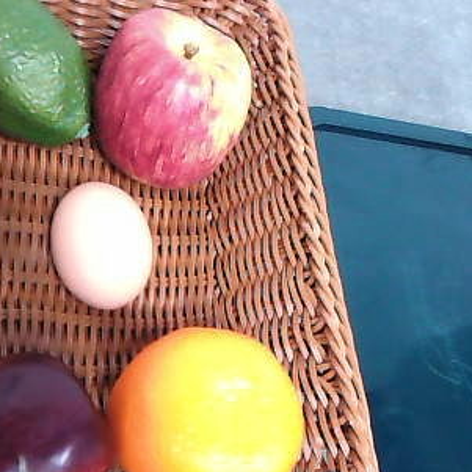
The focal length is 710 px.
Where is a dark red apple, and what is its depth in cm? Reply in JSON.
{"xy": [22, 405], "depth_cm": 23.6}
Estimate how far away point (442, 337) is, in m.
0.407
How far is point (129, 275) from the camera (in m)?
0.297
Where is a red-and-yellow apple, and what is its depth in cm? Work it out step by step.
Location: (171, 99)
Edge pixels: (132, 174), (206, 25)
Size in the image = √((206 - 132)² + (174 - 25)²) = 166 px
Physical size ≈ 7.4 cm
Distance from the camera = focal length · physical size / size in the image = 710 · 7.4 / 166 = 31.7 cm
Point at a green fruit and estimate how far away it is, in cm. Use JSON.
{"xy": [8, 58], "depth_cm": 29.8}
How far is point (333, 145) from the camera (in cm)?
42.9
